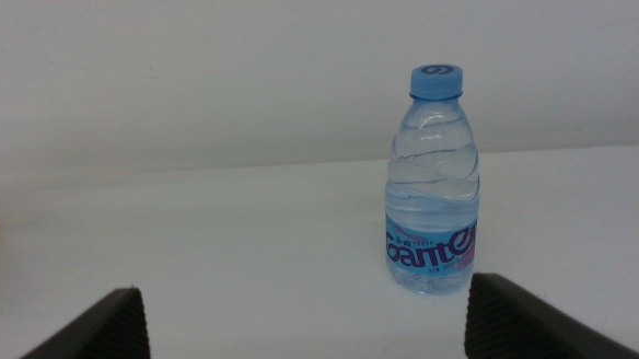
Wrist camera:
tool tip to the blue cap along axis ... 214 millimeters
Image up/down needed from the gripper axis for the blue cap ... Up
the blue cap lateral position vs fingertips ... Right by 85 millimeters
